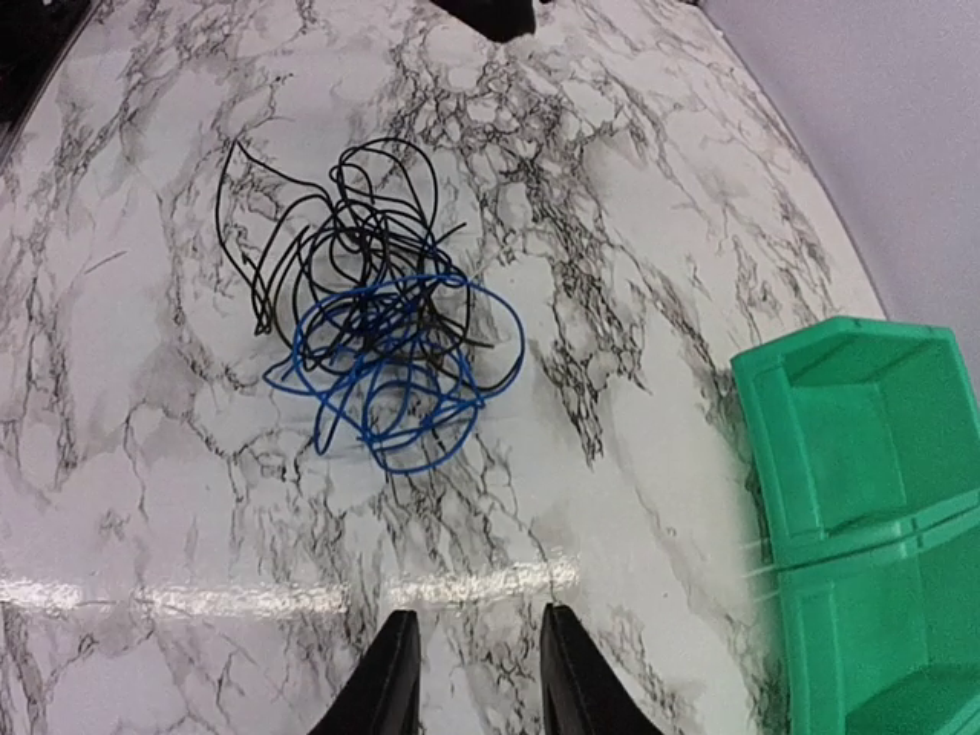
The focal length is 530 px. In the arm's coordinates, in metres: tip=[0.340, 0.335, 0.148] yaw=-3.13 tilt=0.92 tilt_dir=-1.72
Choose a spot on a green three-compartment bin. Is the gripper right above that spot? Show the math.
Green three-compartment bin: pixel (862, 420)
Spot straight below the gripper: (416, 613)
Gap right in the image ≈ 0.308 m
Gap up in the image ≈ 0.100 m
Image right, in the arm's axes = (cos(yaw), sin(yaw)) = (cos(-3.13), sin(-3.13)) = (-1.000, -0.012)
Image up, in the arm's axes = (-sin(yaw), cos(yaw)) = (0.012, -1.000)
Move = gap right × image right + gap up × image up = 0.308 × (-1.000, -0.012) + 0.100 × (0.012, -1.000) = (-0.307, -0.104) m
Goal = tip + move = (0.340, 0.335) + (-0.307, -0.104) = (0.033, 0.231) m
Distance to move = √((-0.307)² + (-0.104)²) = 0.324 m
Lined up (within 0.02 m)? 0.324 ≥ 0.02, so no
